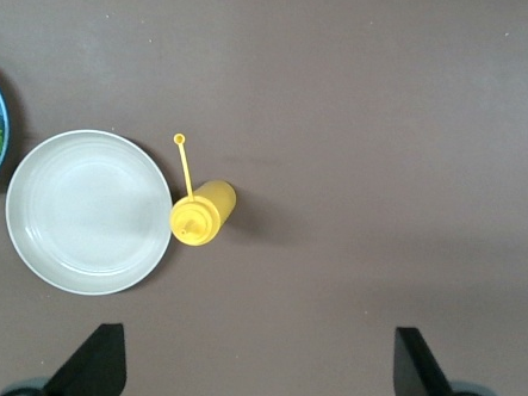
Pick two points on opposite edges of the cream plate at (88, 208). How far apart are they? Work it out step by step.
Actual size ~ 19.8 cm
Edge pixels: (88, 130), (88, 294)
Size in the image = 294 - 130 = 164 px
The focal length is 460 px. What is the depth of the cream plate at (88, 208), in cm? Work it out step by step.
Distance = focal length * actual size / size in the image = 460 * 19.8 / 164 = 55.5 cm
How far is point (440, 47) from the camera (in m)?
0.56
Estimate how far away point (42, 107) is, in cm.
55.7
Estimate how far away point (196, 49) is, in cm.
55.3
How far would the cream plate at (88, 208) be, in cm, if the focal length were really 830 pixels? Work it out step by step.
Distance = focal length * actual size / size in the image = 830 * 19.8 / 164 = 100.2 cm
